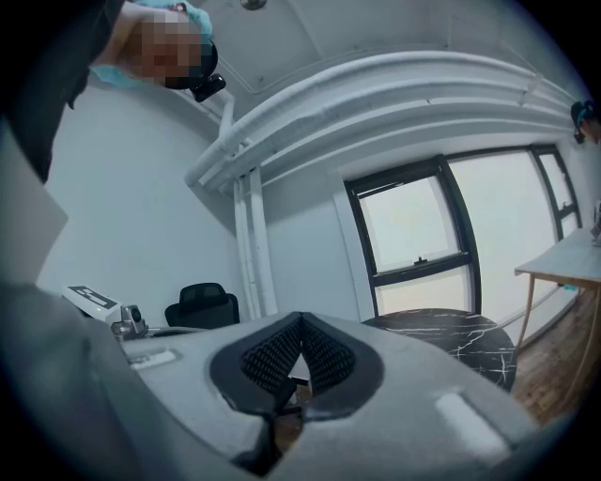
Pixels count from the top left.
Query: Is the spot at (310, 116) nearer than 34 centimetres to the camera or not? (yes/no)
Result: No.
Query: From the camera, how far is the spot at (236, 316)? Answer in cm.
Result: The spot at (236, 316) sits about 97.3 centimetres away.
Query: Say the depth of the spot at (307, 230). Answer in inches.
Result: Estimated at 41.8 inches.
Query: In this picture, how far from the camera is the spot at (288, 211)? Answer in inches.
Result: The spot at (288, 211) sits about 45.1 inches away.
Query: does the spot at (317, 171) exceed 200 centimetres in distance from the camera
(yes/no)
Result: No.
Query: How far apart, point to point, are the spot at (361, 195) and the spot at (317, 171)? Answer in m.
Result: Straight line: 0.441 metres.
